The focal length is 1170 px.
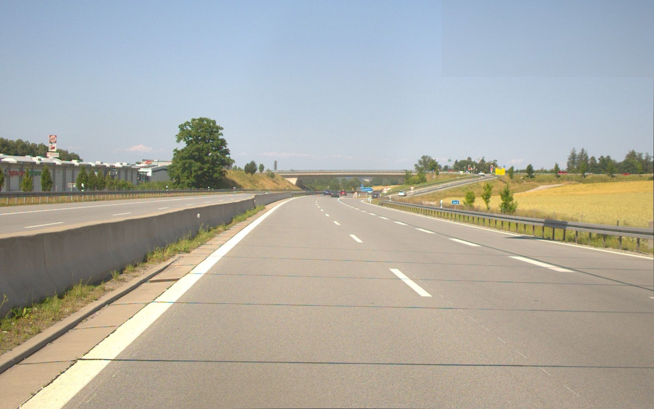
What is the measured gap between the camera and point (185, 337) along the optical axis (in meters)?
11.8

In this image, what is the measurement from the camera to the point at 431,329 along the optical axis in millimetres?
12858

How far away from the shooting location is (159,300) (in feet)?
51.2

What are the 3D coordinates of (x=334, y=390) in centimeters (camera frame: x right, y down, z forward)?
(7, 144, 887)

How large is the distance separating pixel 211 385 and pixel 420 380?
1.72m

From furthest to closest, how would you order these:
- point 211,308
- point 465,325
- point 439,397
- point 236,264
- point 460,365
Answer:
point 236,264
point 211,308
point 465,325
point 460,365
point 439,397

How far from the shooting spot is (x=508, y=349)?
11.4 m

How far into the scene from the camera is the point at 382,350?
1115 cm

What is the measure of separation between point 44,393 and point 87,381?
428mm

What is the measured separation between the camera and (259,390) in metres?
8.82

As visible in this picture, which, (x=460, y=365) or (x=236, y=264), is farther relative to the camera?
(x=236, y=264)

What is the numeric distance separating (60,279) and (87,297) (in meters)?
0.48

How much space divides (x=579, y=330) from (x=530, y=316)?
1.50 m

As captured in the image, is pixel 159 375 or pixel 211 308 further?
pixel 211 308

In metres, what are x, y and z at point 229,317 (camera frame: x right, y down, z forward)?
(-1.11, 1.35, 13.58)

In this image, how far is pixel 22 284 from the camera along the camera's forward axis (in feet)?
43.4

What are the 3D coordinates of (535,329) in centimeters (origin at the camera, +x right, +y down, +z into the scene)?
(236, 144, 1304)

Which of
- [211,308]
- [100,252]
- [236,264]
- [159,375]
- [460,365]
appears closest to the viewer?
[159,375]

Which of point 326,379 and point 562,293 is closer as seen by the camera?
point 326,379

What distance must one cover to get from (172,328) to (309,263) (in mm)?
10980

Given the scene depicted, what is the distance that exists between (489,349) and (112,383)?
12.9 ft

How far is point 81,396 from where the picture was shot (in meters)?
8.44

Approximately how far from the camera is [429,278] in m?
20.4
